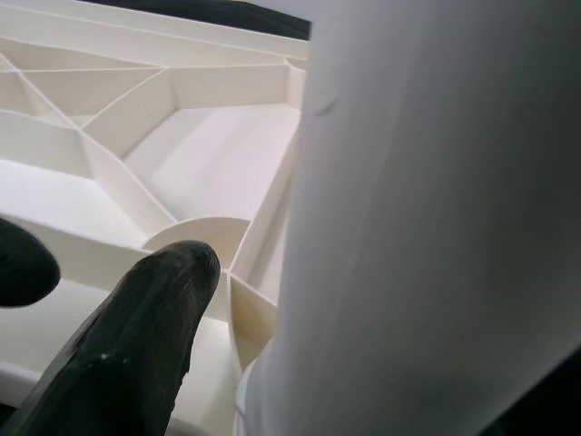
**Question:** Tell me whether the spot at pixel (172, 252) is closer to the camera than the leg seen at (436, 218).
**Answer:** No.

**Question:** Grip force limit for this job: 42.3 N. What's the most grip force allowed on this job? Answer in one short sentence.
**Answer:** The grip force limit is 42.3 N.

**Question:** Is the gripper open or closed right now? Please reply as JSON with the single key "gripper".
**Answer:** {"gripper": "open"}

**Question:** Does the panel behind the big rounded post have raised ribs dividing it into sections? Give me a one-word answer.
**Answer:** Yes

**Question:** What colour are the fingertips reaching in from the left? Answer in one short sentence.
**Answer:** The fingertips are black.

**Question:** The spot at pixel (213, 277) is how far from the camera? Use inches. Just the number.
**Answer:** 3.6

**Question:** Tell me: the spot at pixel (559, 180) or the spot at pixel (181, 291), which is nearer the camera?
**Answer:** spot at pixel (559, 180)

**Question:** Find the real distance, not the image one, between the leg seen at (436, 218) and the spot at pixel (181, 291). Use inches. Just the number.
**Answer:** 2.0

